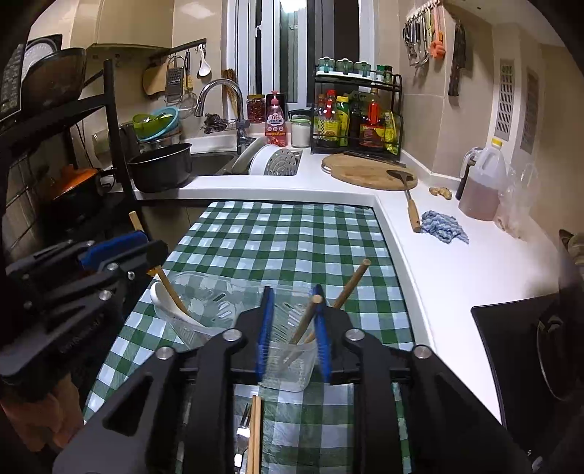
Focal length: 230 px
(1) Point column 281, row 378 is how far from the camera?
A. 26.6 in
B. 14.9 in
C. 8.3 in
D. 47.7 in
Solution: C.
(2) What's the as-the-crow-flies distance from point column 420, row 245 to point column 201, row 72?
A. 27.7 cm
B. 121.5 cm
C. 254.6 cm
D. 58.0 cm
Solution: B.
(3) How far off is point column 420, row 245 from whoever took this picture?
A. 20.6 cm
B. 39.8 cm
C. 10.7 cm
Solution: B.
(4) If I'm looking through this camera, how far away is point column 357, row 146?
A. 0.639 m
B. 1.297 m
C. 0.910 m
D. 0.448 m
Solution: C.
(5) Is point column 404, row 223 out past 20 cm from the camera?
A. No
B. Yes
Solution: B.
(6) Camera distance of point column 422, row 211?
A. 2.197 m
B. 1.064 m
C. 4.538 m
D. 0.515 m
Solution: D.
